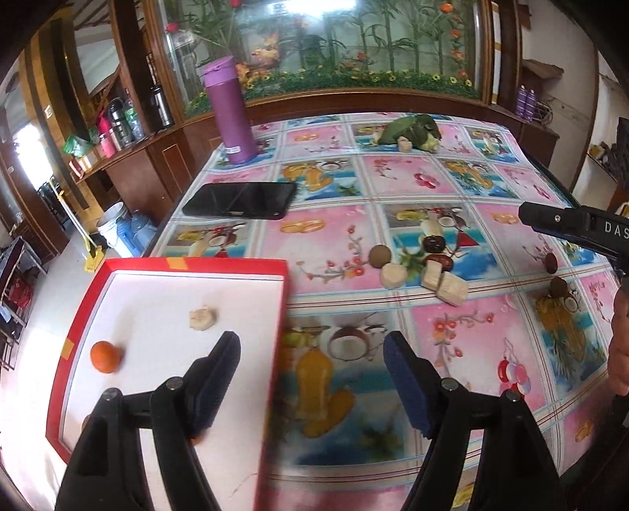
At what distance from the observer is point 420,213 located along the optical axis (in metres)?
0.277

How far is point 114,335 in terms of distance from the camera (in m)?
0.197

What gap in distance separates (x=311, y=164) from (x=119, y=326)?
0.374m

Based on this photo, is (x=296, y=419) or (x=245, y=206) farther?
(x=245, y=206)

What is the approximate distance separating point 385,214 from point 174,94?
55.47 inches

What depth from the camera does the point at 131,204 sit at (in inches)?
50.90

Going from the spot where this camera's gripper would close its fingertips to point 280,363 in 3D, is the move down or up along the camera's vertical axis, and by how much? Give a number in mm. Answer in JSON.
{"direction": "down", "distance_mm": 40}

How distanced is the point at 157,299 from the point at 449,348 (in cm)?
29.2

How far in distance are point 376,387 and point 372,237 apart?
160 millimetres

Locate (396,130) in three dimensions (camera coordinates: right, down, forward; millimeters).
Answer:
(168, -277, 399)

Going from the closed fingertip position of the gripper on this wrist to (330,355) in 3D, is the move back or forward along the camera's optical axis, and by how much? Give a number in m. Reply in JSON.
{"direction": "forward", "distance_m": 0.054}

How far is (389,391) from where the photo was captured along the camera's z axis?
0.159 m

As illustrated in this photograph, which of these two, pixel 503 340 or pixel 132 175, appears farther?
pixel 132 175

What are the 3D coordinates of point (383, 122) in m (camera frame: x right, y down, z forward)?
(0.164, -0.334, 0.454)

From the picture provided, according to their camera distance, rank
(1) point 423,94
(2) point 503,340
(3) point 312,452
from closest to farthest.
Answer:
1. (3) point 312,452
2. (2) point 503,340
3. (1) point 423,94

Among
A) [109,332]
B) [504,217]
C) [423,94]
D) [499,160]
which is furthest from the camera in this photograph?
[423,94]

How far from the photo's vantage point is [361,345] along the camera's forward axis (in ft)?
0.612

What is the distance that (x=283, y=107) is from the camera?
1.025 m

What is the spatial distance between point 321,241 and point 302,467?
22.1 centimetres

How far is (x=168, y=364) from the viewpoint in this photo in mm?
180

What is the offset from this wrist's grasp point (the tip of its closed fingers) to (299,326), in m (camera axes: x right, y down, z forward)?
(-0.009, 0.013, 0.075)

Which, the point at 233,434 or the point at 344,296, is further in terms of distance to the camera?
the point at 344,296

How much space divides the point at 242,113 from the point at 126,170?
127.7 centimetres

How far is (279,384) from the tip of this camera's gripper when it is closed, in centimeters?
7.4

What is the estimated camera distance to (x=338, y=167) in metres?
0.372

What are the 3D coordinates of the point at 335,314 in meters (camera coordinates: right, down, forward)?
(0.021, 0.038, 0.208)

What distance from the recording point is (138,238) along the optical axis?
1272 millimetres
